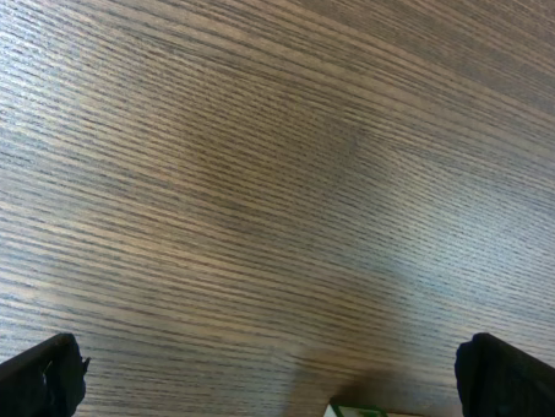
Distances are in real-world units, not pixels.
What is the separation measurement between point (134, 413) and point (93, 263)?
63 millimetres

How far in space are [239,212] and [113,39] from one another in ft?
0.223

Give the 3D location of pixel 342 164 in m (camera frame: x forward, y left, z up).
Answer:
(0.152, -0.025, 0.016)

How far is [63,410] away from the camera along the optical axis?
0.087 m

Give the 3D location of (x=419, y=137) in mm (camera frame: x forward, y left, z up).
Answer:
(159, -57, 28)

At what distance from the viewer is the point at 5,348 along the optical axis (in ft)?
0.432

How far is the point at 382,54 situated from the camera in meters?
0.146

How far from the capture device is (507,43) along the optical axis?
16.1 centimetres

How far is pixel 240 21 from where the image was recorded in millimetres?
130

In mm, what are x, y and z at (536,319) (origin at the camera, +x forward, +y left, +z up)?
(203, -134, -57)

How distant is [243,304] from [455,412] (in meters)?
0.134

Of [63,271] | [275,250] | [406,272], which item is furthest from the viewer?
[406,272]

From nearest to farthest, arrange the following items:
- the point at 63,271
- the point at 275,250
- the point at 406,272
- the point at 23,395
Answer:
the point at 23,395, the point at 63,271, the point at 275,250, the point at 406,272

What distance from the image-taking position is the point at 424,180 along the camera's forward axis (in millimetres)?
164

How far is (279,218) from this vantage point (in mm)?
149

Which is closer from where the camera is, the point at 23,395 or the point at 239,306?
the point at 23,395

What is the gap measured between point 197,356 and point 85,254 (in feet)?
0.187

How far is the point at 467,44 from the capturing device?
15.6cm

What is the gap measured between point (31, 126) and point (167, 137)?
4.0 centimetres

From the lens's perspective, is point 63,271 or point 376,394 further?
point 376,394

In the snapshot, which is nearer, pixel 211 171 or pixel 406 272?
pixel 211 171

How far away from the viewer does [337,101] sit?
14.5 centimetres

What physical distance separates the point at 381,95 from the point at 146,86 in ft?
0.276
